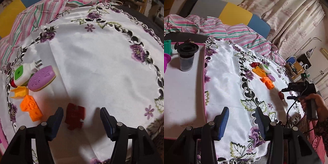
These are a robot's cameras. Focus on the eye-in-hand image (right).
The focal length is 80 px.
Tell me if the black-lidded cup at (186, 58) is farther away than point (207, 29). No.
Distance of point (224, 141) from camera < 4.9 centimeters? No.
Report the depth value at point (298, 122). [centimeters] Approx. 35.7 centimeters.
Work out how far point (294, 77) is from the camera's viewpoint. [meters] Approx. 2.096 meters.
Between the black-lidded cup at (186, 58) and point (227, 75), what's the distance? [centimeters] Approx. 14.0 centimeters.
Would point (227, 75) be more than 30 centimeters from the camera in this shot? No.
